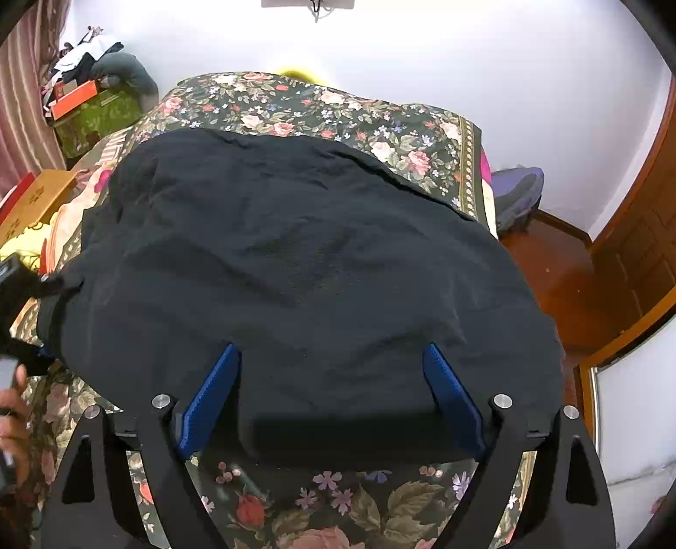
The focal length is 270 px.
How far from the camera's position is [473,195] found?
44.9 cm

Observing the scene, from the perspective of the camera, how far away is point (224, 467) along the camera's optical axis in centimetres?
11.3

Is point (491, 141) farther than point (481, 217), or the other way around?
point (491, 141)

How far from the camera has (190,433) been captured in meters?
0.058

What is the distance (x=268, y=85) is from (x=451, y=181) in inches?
17.62

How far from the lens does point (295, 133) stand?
16.77 inches

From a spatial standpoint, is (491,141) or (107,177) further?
(491,141)

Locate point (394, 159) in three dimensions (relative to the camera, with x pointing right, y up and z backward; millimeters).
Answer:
(103, 206, -439)

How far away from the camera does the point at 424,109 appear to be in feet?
1.584

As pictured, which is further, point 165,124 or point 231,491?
point 165,124

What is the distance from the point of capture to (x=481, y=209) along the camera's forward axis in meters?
0.440

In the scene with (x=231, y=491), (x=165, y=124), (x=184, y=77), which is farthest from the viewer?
(x=184, y=77)

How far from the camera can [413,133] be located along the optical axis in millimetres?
453

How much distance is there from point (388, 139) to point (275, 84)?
0.979 ft

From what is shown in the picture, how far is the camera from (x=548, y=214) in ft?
4.267

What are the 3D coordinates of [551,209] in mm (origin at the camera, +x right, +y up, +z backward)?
(1388, 417, -1278)

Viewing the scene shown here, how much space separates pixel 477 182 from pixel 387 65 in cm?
85.8

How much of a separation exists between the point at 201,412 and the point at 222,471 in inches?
3.29

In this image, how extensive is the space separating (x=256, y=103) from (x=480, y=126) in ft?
3.633

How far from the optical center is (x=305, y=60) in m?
0.919

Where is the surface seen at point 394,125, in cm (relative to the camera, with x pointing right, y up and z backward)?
(11.1, 28.8, -45.0)

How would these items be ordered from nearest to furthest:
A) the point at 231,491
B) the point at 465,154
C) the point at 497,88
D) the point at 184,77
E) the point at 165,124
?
the point at 231,491
the point at 165,124
the point at 465,154
the point at 497,88
the point at 184,77

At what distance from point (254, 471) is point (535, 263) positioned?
1459 millimetres
